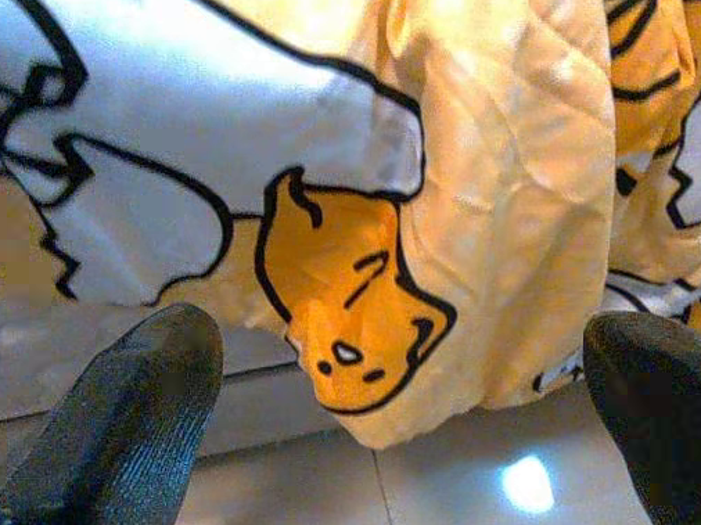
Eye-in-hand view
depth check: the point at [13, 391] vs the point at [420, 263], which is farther the point at [13, 391]
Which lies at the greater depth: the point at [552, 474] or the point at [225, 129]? the point at [552, 474]
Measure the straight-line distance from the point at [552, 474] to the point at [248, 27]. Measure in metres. 0.679 m
